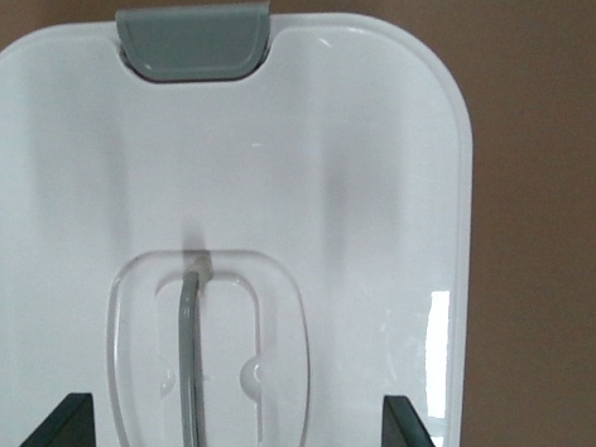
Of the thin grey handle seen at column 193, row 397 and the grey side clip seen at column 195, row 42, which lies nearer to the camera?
The grey side clip
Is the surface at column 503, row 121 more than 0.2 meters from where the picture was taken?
Yes
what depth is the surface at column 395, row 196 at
0.210 meters
